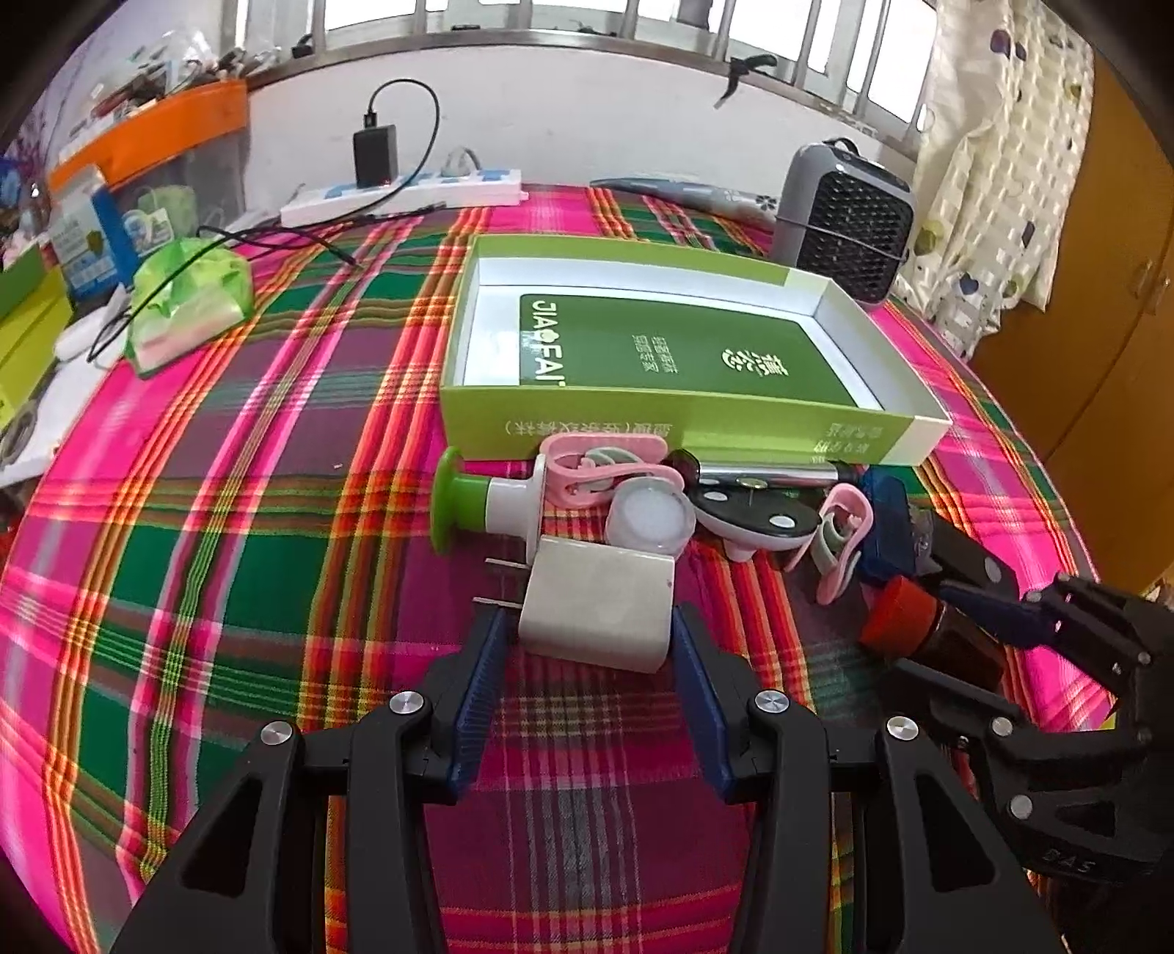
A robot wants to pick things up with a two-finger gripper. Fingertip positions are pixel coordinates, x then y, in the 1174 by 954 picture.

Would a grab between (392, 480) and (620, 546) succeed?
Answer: Yes

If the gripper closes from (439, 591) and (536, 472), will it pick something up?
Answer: No

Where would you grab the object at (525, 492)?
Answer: [[410, 518], [576, 535]]

